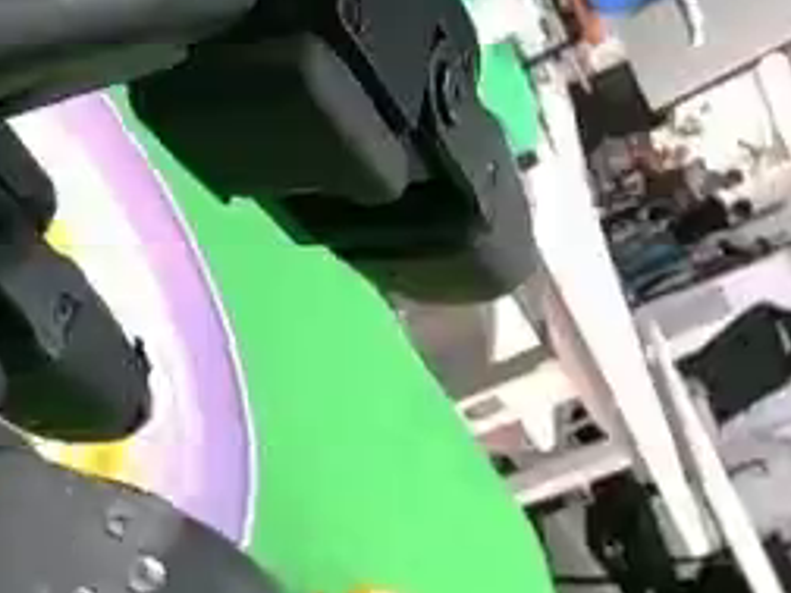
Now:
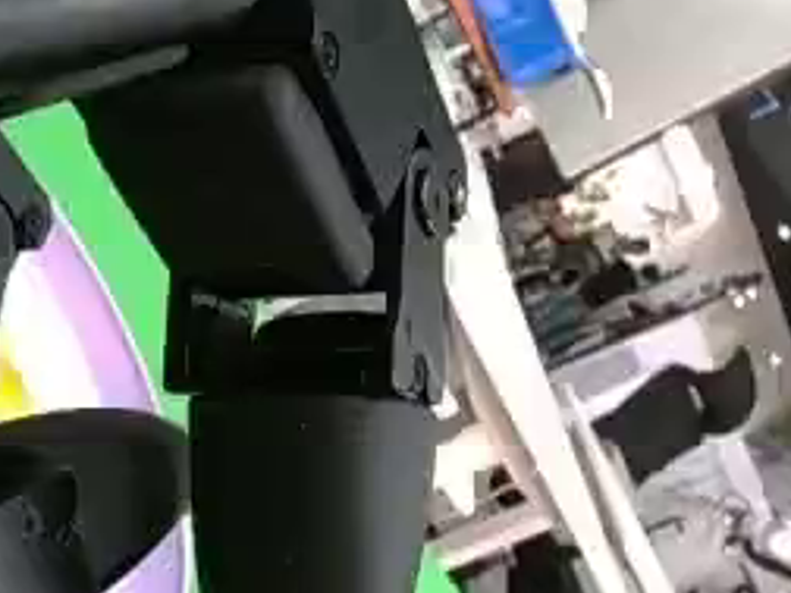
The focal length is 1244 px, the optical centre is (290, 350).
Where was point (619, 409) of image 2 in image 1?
[705, 348]
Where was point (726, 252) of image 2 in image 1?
out of view
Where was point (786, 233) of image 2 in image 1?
out of view
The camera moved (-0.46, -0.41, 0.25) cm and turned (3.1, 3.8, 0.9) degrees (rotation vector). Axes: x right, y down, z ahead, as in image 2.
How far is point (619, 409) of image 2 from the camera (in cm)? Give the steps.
In image 1: (705, 348)
Lens distortion: small
Without the rotation = (705, 348) rotated by (-3.1, -3.8, -0.9) degrees = (616, 409)
Shift in x = 616 − 619 = -3 px, too small to triangulate
Depth ≈ 352.9 cm
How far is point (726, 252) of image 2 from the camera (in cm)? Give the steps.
In image 1: out of view, so can't triangulate
Depth ≈ 536.7 cm
